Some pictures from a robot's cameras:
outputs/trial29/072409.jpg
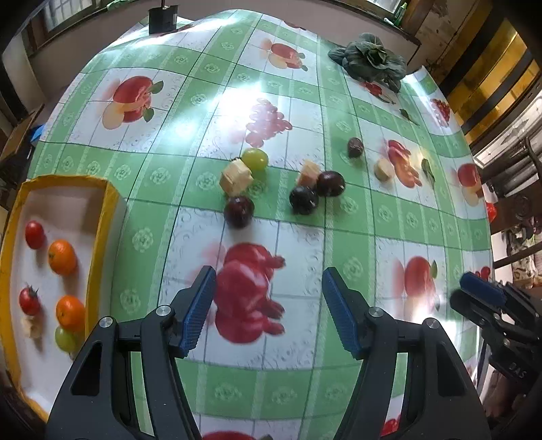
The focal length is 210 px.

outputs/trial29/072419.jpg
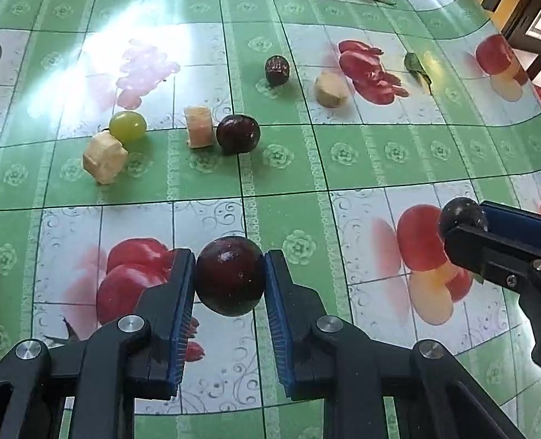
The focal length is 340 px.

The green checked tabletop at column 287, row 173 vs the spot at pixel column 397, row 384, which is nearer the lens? The spot at pixel column 397, row 384
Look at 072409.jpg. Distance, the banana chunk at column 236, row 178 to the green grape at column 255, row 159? 1.3 inches
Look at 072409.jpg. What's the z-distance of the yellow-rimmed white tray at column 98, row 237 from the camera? 4.8 inches
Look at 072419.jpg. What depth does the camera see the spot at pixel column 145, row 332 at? 3.0 inches
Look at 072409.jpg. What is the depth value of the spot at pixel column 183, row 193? 7.5 inches
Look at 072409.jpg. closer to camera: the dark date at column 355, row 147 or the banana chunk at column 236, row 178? The banana chunk
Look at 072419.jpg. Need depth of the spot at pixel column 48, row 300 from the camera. 7.1 inches
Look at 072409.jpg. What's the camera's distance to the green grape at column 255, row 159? 7.6 inches
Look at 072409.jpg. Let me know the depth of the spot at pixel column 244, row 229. 7.4 inches
